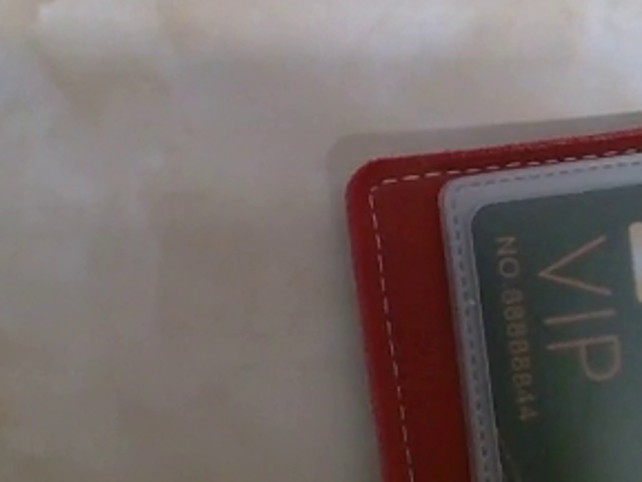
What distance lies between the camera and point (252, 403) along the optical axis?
125mm

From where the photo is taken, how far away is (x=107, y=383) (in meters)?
0.12

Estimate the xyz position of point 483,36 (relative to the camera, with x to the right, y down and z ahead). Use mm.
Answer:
(24, -30, 130)

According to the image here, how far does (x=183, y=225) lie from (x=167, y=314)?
13 millimetres

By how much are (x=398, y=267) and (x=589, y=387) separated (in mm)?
31

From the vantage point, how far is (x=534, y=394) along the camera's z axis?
12.4 centimetres

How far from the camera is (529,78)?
131 mm

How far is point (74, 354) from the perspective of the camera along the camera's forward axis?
122 mm

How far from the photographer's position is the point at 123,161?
12.2 centimetres

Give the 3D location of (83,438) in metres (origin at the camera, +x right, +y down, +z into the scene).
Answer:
(-0.034, 0.028, 0.122)

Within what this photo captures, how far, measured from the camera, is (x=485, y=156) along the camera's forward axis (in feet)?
0.42

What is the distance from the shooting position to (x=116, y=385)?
0.12m

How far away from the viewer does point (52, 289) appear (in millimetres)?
121

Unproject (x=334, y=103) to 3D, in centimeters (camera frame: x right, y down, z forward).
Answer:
(0.2, -2.0, 12.7)

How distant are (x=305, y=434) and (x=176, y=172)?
0.04 metres
